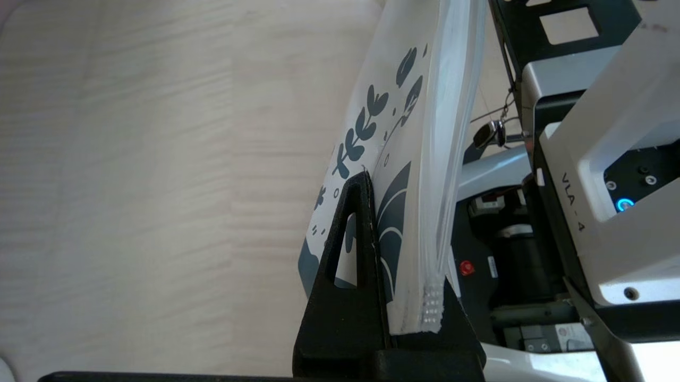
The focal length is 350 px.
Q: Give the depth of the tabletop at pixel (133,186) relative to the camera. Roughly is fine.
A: roughly 24 cm
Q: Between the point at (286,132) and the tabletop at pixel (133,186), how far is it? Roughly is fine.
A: roughly 11 cm
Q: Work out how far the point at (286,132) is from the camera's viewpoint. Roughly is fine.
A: roughly 24 cm
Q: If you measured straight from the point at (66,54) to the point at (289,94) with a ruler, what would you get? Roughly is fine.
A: roughly 22 cm
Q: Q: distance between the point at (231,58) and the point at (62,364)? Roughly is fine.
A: roughly 24 cm
